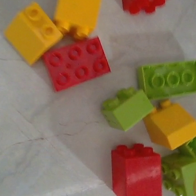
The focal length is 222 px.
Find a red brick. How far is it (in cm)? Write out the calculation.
Pixel: (137, 174)
Endpoints: (112, 176), (162, 174)
Apparent span = sqrt((162 - 112)^2 + (176 - 174)^2) = 50 px
True span ≈ 4.2 cm
Distance from the camera = focal length * true span / apparent span = 222 * 4.2 / 50 = 18.6 cm
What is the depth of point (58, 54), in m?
0.17
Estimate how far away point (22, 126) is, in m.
0.18
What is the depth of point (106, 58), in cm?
18.2
